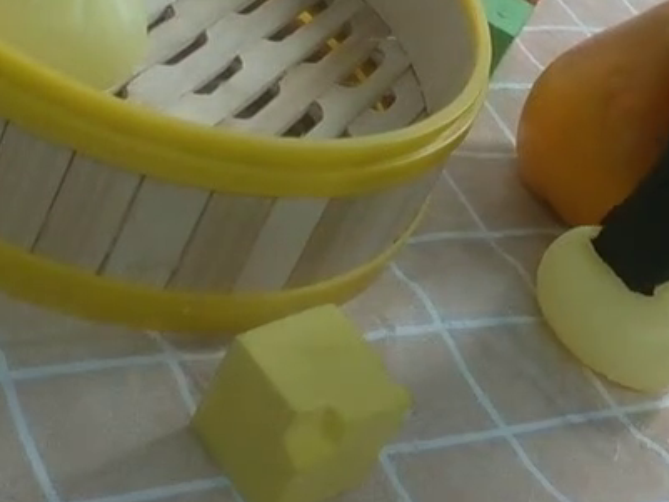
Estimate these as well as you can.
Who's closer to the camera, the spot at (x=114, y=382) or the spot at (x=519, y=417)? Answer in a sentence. Of the spot at (x=114, y=382) and the spot at (x=519, y=417), the shallower in depth is the spot at (x=114, y=382).
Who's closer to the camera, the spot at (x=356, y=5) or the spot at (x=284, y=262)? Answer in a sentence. Of the spot at (x=356, y=5) and the spot at (x=284, y=262), the shallower in depth is the spot at (x=284, y=262).
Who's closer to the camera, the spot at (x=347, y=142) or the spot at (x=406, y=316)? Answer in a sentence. Of the spot at (x=347, y=142) and the spot at (x=406, y=316), the shallower in depth is the spot at (x=347, y=142).
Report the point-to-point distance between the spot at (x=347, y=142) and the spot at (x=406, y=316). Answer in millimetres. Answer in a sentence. Between the spot at (x=347, y=142) and the spot at (x=406, y=316), the distance is 85 millimetres.
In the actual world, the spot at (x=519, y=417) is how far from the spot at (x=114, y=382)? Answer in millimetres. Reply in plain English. Straight-line distance, the spot at (x=519, y=417) to the spot at (x=114, y=382): 130 millimetres.
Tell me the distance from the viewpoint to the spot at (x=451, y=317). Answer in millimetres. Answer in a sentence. The camera's distance to the spot at (x=451, y=317) comes out to 473 millimetres.
